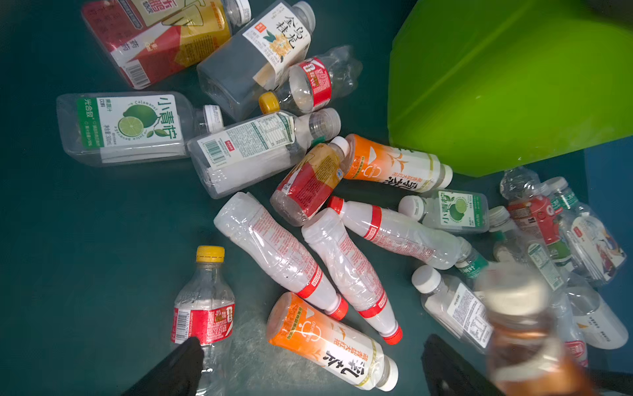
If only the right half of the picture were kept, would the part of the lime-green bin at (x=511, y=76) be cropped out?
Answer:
No.
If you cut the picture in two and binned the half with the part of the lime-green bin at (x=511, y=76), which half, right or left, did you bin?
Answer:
Right.
